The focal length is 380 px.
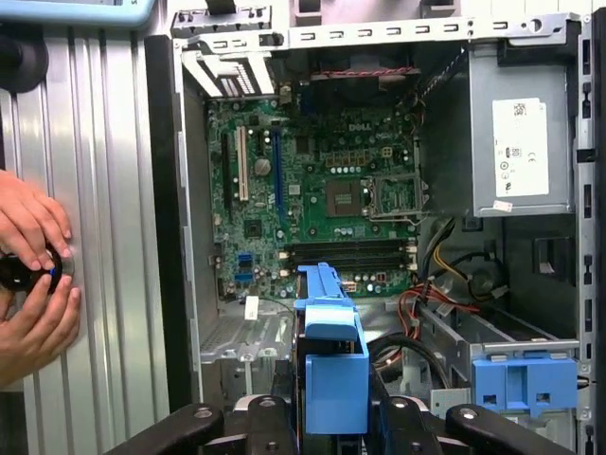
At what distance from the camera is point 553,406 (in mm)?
299

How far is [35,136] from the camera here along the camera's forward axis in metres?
0.473

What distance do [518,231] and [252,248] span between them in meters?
0.308

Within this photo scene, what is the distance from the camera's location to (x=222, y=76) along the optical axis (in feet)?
1.223

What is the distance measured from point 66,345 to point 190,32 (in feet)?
1.339

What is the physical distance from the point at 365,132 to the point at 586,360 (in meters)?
0.307

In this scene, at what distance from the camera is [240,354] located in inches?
12.67

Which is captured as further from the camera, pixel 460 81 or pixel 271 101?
pixel 271 101

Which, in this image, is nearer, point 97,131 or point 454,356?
point 454,356

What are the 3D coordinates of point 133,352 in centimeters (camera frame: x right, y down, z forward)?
(-22.2, 15.6, 48.6)

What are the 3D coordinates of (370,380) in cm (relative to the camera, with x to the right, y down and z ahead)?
(2.4, 5.2, 13.0)

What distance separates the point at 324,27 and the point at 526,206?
21.7cm

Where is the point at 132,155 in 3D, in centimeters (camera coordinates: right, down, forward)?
(-21.6, -9.7, 47.1)

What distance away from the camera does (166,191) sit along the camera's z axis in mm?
297

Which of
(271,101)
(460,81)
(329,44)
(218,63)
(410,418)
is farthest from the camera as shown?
(271,101)

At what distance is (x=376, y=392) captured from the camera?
12.4 cm

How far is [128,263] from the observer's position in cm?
48.0

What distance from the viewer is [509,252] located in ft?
1.449

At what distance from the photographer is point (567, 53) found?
29.0 centimetres

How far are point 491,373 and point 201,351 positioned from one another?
250 mm

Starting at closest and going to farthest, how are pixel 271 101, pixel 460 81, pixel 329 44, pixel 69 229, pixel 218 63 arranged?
pixel 329 44 → pixel 460 81 → pixel 218 63 → pixel 271 101 → pixel 69 229

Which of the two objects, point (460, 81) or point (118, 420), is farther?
point (118, 420)

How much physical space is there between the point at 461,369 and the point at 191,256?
0.253 m
